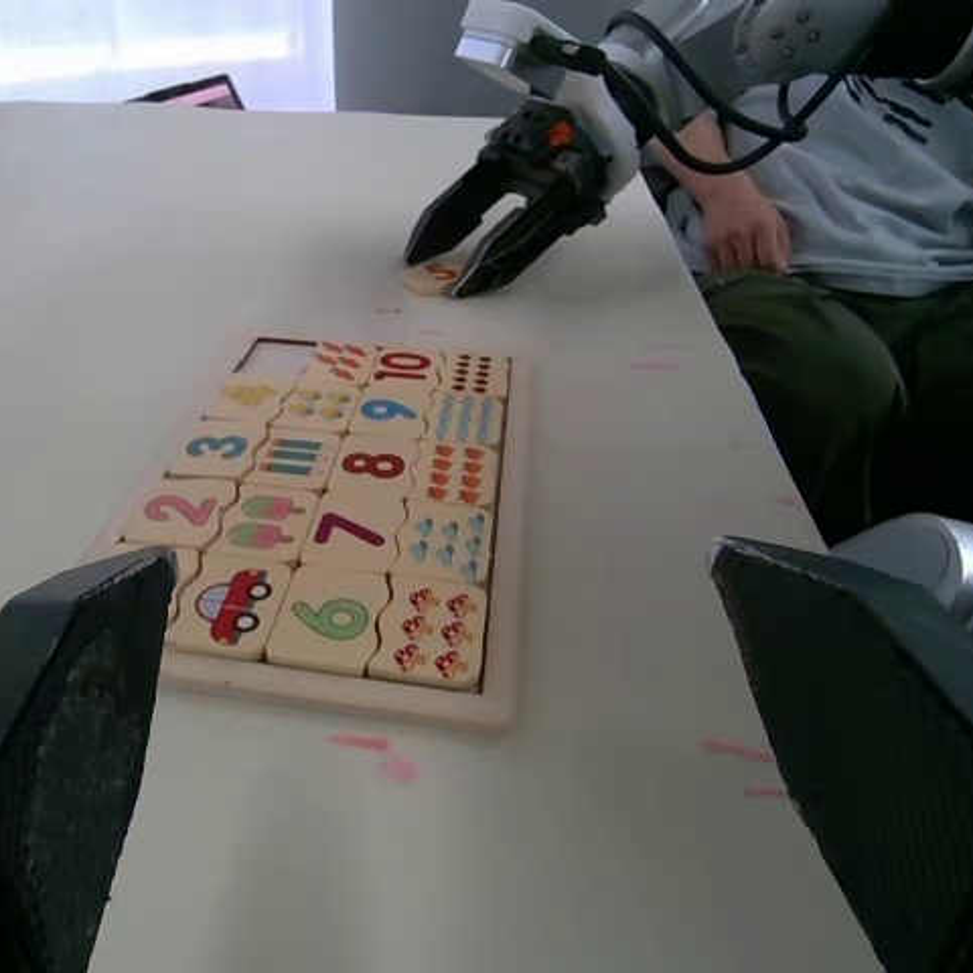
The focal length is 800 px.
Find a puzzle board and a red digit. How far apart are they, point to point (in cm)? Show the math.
Puzzle board: at (337, 495), depth: about 25.7 cm
Red digit: at (363, 465), depth: about 27.2 cm
Offset in the image plane: about 1.3 cm
Depth offset = 27.2 - 25.7 = 1.5 cm
Straight-line distance = sqrt(offset in the image plane^2 + depth offset^2) = sqrt(1.3^2 + 1.5^2) = 2.0 cm
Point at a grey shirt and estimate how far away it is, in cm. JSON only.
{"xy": [894, 197], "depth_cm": 89.9}
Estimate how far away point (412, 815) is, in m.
0.171
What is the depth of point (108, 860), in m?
0.076
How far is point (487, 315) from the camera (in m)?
0.387
